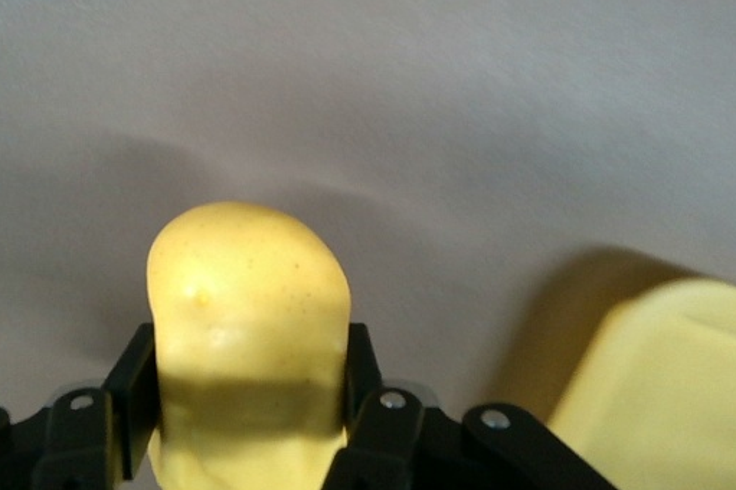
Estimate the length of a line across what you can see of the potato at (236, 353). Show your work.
Physical size ≈ 4.9 cm
Edges: (156, 353), (346, 353)
Size in the image = 346 - 156 = 190 px
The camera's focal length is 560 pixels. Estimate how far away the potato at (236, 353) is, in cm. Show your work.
Distance = focal length · physical size / size in the image = 560 · 4.9 / 190 = 14.4 cm
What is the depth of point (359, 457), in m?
0.09
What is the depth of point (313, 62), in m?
0.20
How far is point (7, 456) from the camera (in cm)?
10.5
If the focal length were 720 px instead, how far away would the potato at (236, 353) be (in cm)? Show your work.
Distance = focal length · physical size / size in the image = 720 · 4.9 / 190 = 18.6 cm
